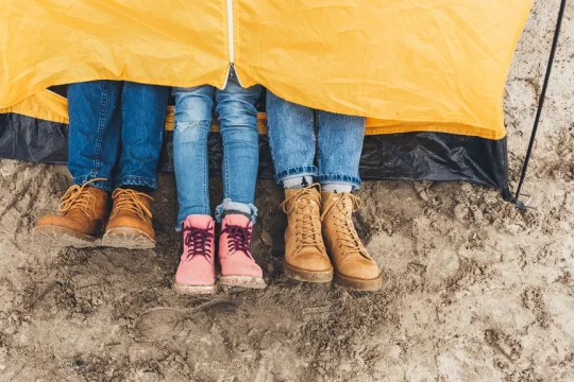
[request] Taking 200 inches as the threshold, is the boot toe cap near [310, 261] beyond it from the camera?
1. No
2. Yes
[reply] 1.
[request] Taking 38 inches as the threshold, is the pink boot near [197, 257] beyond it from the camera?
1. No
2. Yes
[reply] 2.
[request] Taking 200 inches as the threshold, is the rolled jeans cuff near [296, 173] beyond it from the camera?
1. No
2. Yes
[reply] 1.
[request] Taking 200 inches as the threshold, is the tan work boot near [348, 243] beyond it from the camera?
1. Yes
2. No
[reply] 2.
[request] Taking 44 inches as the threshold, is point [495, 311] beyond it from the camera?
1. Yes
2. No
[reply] 1.
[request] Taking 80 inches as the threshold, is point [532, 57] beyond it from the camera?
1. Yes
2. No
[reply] 1.
